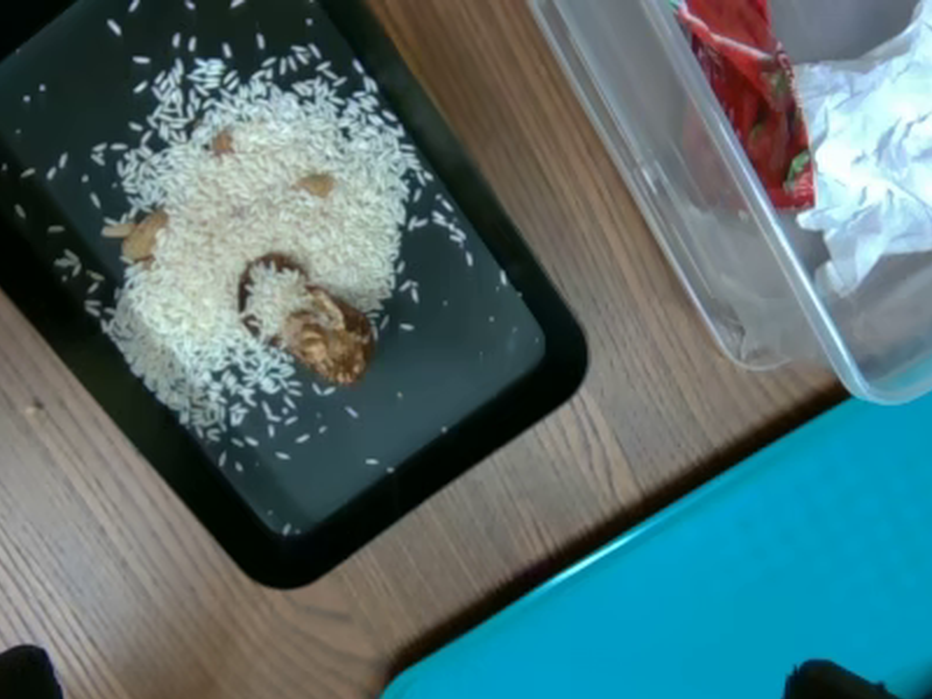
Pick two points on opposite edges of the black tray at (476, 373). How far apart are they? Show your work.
Real size: about 19.9 cm
Edge pixels: (65, 359), (407, 71)
Size in pixels = sqrt((407 - 65)^2 + (359 - 71)^2) = 447 px
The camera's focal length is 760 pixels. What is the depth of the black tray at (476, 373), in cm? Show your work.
Depth = focal length * real size / size in pixels = 760 * 19.9 / 447 = 33.8 cm
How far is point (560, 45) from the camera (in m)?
0.335
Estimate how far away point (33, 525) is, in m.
0.365
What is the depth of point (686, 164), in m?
0.339
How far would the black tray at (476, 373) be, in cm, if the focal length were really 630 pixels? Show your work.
Depth = focal length * real size / size in pixels = 630 * 19.9 / 447 = 28.0 cm
